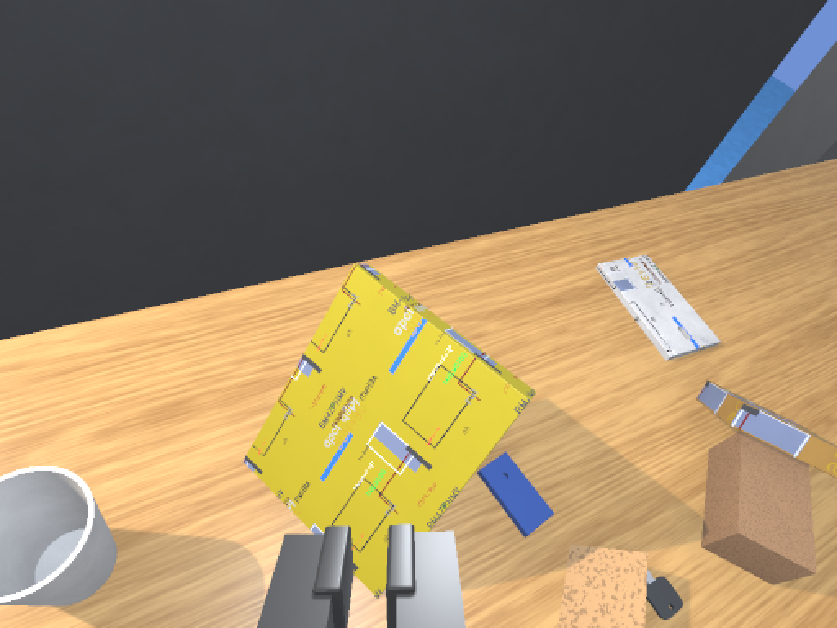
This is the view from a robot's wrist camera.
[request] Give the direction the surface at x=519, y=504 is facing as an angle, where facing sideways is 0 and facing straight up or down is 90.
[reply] approximately 89 degrees
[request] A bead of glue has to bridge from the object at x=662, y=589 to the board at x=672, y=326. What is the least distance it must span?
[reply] approximately 23 cm
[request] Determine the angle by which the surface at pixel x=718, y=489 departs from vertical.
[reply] approximately 0 degrees
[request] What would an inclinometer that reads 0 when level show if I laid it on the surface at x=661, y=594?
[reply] approximately 0 degrees
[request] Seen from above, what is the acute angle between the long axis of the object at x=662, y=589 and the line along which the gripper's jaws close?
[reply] approximately 62 degrees
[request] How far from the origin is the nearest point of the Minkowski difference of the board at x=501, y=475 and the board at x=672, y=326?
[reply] approximately 25 cm
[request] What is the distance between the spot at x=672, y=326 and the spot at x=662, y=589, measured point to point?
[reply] approximately 30 cm
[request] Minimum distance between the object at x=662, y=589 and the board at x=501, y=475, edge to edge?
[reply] approximately 7 cm
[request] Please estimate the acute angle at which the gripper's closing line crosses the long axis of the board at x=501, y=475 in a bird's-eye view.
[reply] approximately 56 degrees
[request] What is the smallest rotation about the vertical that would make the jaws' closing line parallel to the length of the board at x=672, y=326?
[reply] approximately 70 degrees
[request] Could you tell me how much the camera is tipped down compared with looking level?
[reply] approximately 51 degrees
